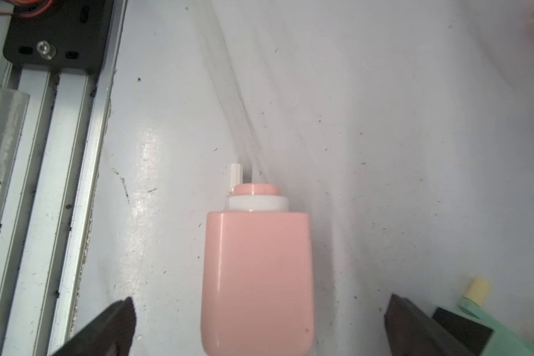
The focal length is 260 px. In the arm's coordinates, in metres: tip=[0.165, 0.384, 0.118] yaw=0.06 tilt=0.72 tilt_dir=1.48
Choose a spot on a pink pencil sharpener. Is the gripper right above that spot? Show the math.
Pink pencil sharpener: at (257, 277)
Spot straight below the gripper: (252, 299)
Gap right in the picture ≈ 0.003 m
Gap up in the picture ≈ 0.009 m
Picture right, in the arm's axes = (cos(yaw), sin(yaw)) = (cos(0.06), sin(0.06)) = (0.998, 0.060)
Picture up, in the arm's axes = (-sin(yaw), cos(yaw)) = (-0.060, 0.998)
Move = gap right × picture right + gap up × picture up = 0.003 × (0.998, 0.060) + 0.009 × (-0.060, 0.998) = (0.002, 0.009) m
Target = tip + move = (0.165, 0.384) + (0.002, 0.009) = (0.167, 0.393) m
Distance to move = √(0.002² + 0.009²) = 0.009 m
Lined up (within 0.02 m)? 0.009 < 0.02, so yes
